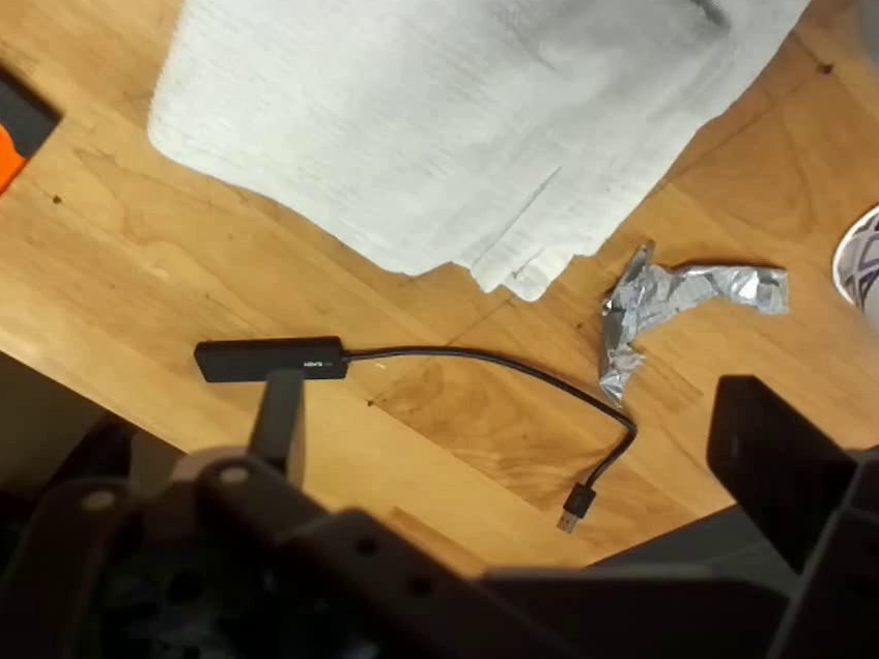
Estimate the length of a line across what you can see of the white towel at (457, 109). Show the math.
True size ≈ 25.3 cm
Edge pixels: (151, 109), (724, 109)
Size in pixels = 724 − 151 = 573 px
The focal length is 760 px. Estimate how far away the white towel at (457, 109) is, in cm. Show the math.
Depth = focal length × true size / size in pixels = 760 × 25.3 / 573 = 33.6 cm
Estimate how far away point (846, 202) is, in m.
0.350
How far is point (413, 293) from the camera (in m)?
0.429
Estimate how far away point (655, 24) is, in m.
0.290
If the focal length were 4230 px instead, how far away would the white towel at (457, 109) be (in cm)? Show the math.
Depth = focal length × true size / size in pixels = 4230 × 25.3 / 573 = 186.8 cm
